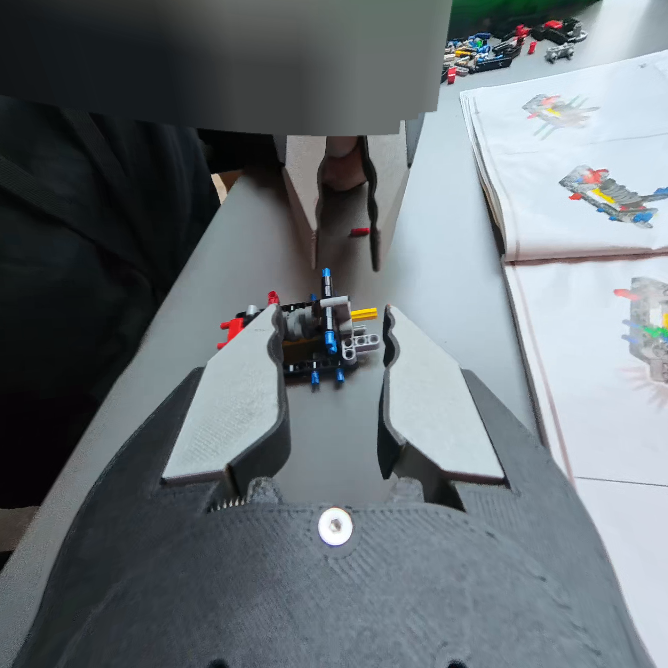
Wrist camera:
**Question:** distance from camera to the point at (192, 376)? Measure in cm. Round it.
**Answer:** 9 cm

**Question:** So how far is the point at (5, 306) from the point at (344, 492)? Measure in cm. Round it.
**Answer:** 22 cm

**Question:** How far from the camera would you say the point at (39, 355) is? Measure in cm. Round it.
**Answer:** 18 cm

**Question:** Which lies at a shorter distance from the camera: the point at (619, 447) or the point at (5, 306)?
**Answer:** the point at (619, 447)

**Question:** How far from the camera would you say the point at (344, 492) is? Measure in cm. Round it.
**Answer:** 15 cm

**Question:** Need depth of the point at (195, 442) from the camera. Measure in cm. Round it.
**Answer:** 7 cm

